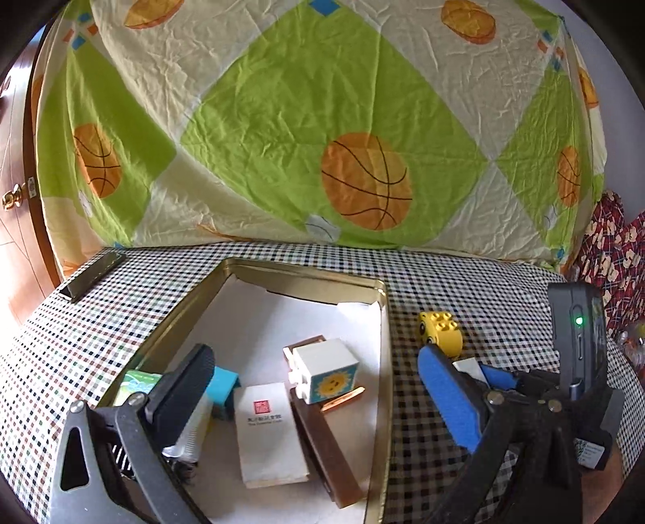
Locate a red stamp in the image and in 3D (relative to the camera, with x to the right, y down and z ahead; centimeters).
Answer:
(261, 407), at (-3.8, 9.3, 15.4)

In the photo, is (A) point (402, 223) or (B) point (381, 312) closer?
(B) point (381, 312)

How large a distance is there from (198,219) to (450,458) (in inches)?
19.19

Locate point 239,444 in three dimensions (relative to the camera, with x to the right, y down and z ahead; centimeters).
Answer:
(-4.9, 10.9, 12.6)

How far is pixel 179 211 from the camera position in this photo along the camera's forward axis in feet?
1.273

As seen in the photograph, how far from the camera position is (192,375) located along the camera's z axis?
0.085m

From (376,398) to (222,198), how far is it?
375mm

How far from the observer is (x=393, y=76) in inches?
10.54

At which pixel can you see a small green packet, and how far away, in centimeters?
[135, 385], 12.7 centimeters

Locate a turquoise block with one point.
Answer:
(222,389)

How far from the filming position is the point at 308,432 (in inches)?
5.54

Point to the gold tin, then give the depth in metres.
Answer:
(385, 323), 0.223 metres

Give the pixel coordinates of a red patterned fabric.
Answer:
(613, 258)

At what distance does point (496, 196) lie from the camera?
36.6 centimetres

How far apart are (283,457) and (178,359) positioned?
14.3 cm

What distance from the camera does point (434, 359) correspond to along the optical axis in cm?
9.2

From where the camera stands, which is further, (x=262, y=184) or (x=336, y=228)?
(x=336, y=228)

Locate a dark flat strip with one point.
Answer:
(91, 276)

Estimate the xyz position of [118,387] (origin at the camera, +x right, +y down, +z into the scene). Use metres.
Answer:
(-0.149, 0.084, 0.127)

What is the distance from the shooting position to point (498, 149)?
318 millimetres

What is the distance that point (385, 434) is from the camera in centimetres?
12.8

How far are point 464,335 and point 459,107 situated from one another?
0.361 m

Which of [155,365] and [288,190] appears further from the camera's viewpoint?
[288,190]
